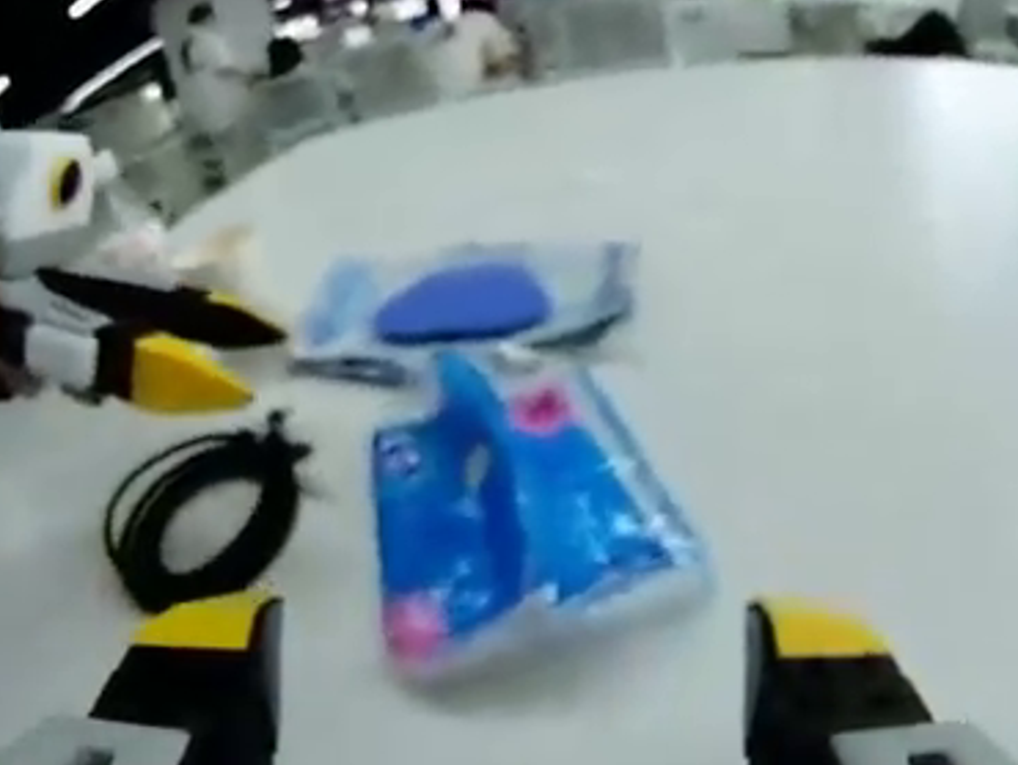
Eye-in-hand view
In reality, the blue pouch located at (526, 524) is 11 cm wide.
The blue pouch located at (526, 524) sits 18 cm from the camera.
